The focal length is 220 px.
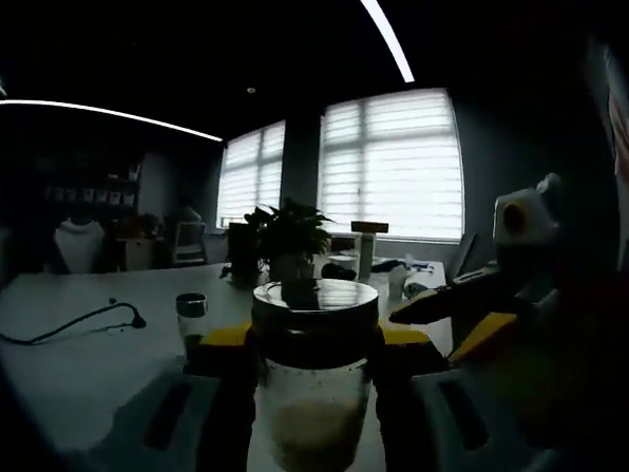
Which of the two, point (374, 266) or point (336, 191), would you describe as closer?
point (374, 266)

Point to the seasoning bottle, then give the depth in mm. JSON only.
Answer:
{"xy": [315, 383], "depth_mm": 74}

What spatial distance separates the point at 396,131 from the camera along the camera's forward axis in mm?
2220

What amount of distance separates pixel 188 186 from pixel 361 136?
4.188 meters

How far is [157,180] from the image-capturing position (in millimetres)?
3913

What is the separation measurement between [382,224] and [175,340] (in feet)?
5.631

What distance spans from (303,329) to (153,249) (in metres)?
2.931

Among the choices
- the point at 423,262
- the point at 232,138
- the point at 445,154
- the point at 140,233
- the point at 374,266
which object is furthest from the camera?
the point at 232,138

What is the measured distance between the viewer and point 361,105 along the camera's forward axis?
2.438m

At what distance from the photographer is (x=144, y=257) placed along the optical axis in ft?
6.915

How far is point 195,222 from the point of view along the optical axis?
8.075 feet

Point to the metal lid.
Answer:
(315, 304)

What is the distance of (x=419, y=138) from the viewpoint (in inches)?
81.60

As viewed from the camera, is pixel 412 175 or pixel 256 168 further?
pixel 256 168

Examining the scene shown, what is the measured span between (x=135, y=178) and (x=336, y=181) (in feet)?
13.591

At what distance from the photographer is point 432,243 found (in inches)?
79.99

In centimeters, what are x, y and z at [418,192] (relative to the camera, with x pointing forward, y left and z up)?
(212.0, -109.1, 44.6)

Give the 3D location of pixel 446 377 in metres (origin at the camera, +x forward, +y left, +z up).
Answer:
(0.052, -0.042, -0.046)

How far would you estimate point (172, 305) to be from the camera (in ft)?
1.729
